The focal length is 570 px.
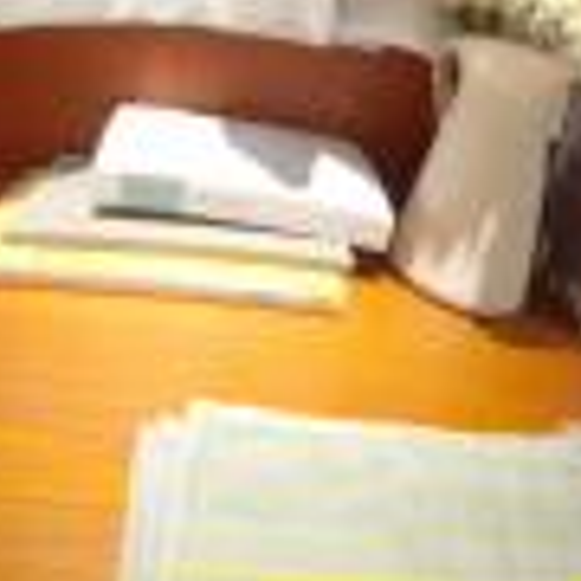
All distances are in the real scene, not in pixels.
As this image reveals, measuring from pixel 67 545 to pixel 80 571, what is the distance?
14mm

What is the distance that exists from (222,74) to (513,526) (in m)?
0.445

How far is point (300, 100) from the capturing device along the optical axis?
531 millimetres

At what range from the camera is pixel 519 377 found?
391mm

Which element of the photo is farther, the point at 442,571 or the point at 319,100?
the point at 319,100

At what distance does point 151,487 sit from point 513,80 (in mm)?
370

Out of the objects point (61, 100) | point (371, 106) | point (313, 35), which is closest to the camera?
point (313, 35)

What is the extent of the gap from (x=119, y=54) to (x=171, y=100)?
6.7 cm

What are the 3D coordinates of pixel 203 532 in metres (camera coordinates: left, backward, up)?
(0.035, -0.223, -0.102)

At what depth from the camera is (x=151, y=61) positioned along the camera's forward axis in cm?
49.8

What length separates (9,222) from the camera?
38.6 centimetres

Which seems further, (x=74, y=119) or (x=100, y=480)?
(x=74, y=119)

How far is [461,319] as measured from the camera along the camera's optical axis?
17.37 inches

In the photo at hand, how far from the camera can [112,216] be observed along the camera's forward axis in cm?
40.6

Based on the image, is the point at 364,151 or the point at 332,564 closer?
the point at 332,564

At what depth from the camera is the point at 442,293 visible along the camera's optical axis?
0.450 meters

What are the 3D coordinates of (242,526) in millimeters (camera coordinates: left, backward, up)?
(19, -230, -101)

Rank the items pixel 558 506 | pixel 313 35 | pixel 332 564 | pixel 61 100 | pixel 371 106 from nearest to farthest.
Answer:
pixel 332 564 < pixel 558 506 < pixel 313 35 < pixel 61 100 < pixel 371 106

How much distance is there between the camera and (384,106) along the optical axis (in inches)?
21.35

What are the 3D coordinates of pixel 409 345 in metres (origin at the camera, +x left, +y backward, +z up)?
(-0.085, -0.391, -0.035)

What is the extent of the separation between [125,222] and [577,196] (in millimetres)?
421

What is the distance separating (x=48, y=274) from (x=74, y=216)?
6.1cm

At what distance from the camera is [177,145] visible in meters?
0.439
